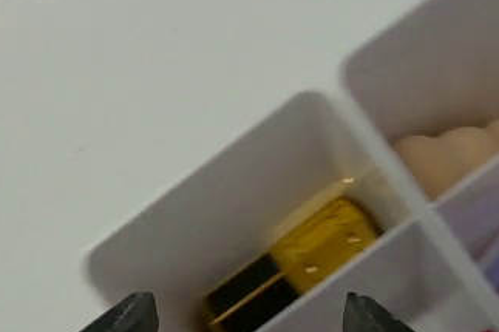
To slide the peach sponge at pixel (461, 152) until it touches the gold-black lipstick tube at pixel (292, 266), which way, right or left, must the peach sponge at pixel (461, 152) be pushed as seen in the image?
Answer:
left
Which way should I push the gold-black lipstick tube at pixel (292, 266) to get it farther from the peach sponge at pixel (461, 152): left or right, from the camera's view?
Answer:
left
